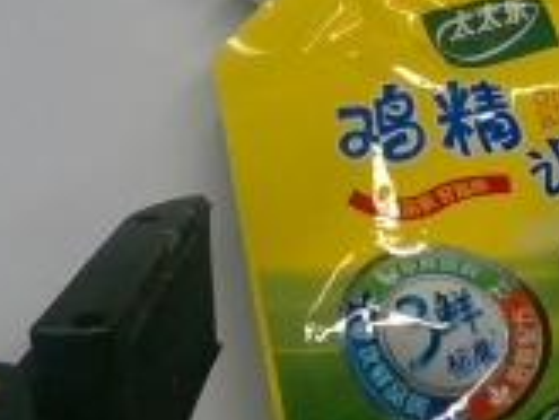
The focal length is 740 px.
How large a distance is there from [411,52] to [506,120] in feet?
0.097

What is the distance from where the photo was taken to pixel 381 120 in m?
0.175

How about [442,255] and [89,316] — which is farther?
[442,255]

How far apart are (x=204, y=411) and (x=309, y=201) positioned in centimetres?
4.9

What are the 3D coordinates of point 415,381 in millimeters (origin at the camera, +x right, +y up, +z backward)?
(26, -33, -139)

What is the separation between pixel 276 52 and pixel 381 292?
0.066 meters

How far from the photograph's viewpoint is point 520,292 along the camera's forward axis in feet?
0.488

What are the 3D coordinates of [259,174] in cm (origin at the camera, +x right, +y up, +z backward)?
(-0.4, 0.8, -16.2)

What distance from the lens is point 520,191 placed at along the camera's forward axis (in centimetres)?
16.5

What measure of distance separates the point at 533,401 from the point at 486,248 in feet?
0.121

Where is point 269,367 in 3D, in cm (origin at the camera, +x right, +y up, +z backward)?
(-0.2, -3.0, -13.9)

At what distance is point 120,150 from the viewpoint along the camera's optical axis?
182 mm

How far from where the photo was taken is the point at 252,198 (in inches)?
6.23

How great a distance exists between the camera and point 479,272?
153 mm

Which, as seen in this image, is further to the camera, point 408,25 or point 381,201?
point 408,25

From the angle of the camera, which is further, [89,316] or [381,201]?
[381,201]

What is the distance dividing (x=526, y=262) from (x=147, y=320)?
0.102 metres

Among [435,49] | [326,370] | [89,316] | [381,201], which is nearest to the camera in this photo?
[89,316]

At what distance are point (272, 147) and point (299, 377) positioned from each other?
0.174ft

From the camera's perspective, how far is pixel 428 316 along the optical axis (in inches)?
5.73

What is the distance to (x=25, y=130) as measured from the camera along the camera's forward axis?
183 millimetres

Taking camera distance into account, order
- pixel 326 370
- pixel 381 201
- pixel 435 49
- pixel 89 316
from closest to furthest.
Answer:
1. pixel 89 316
2. pixel 326 370
3. pixel 381 201
4. pixel 435 49

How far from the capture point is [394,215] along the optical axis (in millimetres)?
161
